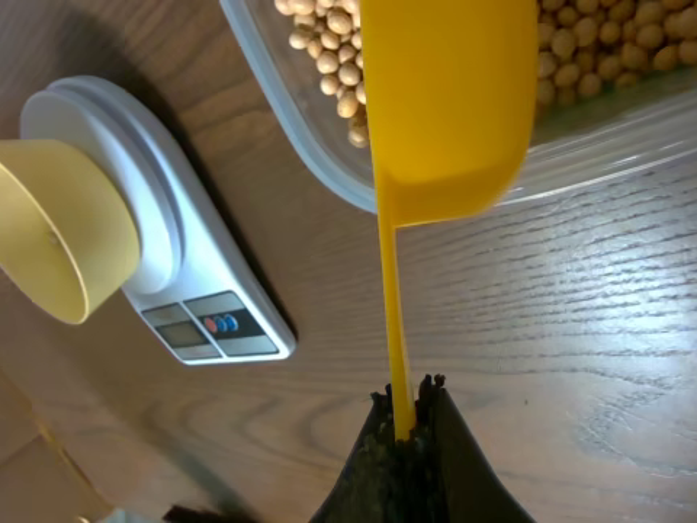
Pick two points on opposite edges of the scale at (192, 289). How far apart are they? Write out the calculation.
Actual span ≈ 21.5 cm
Edge pixels: (59, 80), (244, 361)
Span in the image = √((244 − 59)² + (361 − 80)²) = 336 px
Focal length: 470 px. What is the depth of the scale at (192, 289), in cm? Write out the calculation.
Distance = focal length × actual span ÷ span in the image = 470 × 21.5 ÷ 336 = 30.1 cm
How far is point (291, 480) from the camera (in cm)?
44.5
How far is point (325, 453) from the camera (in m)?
0.387
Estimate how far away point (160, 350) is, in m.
0.455
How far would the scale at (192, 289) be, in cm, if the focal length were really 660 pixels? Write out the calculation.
Distance = focal length × actual span ÷ span in the image = 660 × 21.5 ÷ 336 = 42.2 cm
